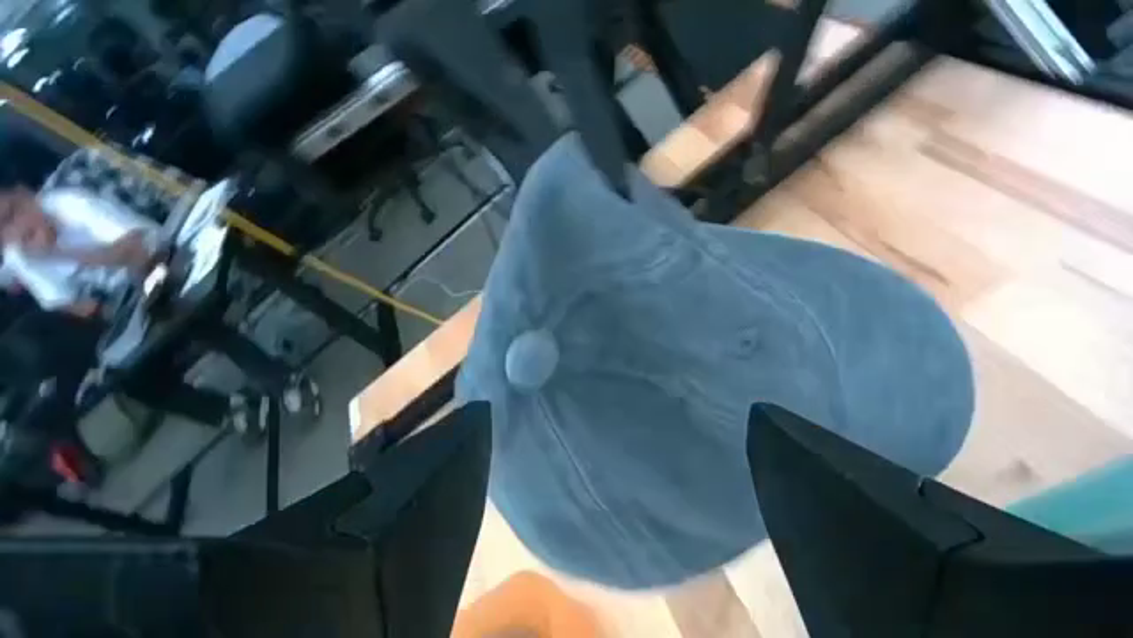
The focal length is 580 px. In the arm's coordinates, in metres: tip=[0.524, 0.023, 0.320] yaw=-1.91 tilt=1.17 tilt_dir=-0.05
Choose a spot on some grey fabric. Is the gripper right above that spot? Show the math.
Grey fabric: pixel (662, 318)
Going straight down, the gripper lands: below the image
Gap right in the image: about 0.003 m
Gap up in the image: about 0.043 m
Image right, in the arm's axes = (cos(yaw), sin(yaw)) = (cos(-1.91), sin(-1.91)) = (-0.333, -0.943)
Image up, in the arm's axes = (-sin(yaw), cos(yaw)) = (0.943, -0.333)
Move = gap right * image right + gap up * image up = 0.003 * (-0.333, -0.943) + 0.043 * (0.943, -0.333) = (0.040, -0.017) m
Target = tip + move = (0.524, 0.023) + (0.040, -0.017) = (0.564, 0.006) m
Distance to move = sqrt(0.040^2 + (-0.017)^2) = 0.043 m
Lined up (within 0.02 m)? 0.043 >= 0.02, so no
